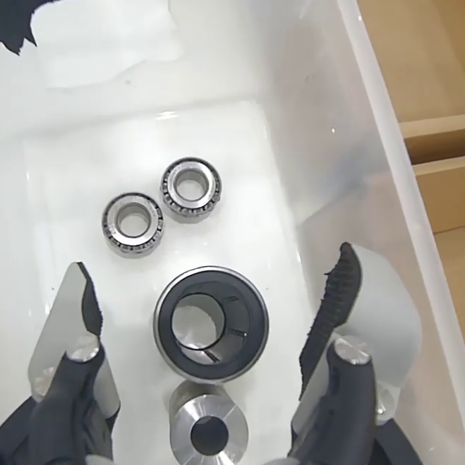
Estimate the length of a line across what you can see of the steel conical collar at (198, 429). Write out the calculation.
Real size: about 3.7 cm
Endpoints: (169, 429), (248, 429)
Size in the image = 248 - 169 = 79 px
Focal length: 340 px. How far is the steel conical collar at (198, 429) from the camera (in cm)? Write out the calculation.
Depth = focal length * real size / size in the image = 340 * 3.7 / 79 = 15.9 cm
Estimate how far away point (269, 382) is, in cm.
21.2
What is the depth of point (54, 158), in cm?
22.2
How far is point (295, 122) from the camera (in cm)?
21.1
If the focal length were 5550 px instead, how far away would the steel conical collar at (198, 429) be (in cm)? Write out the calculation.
Depth = focal length * real size / size in the image = 5550 * 3.7 / 79 = 259.9 cm
